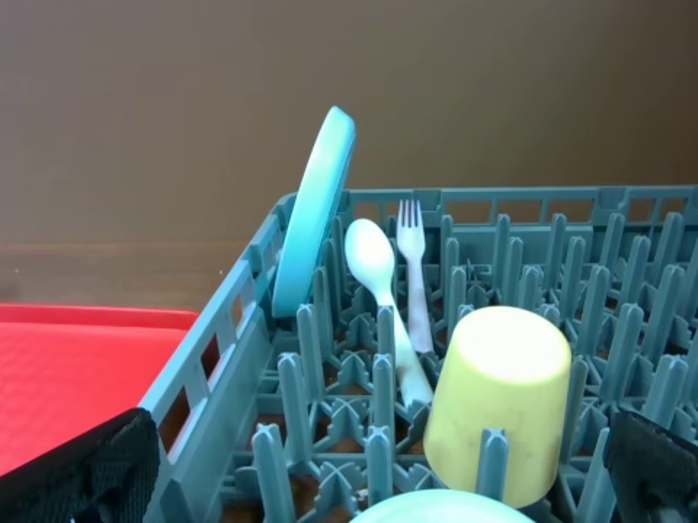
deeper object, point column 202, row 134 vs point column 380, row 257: Point column 202, row 134.
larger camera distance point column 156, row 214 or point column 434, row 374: Point column 156, row 214.
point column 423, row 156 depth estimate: 0.575 metres.
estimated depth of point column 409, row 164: 0.582 metres.
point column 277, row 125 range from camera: 0.577 metres.
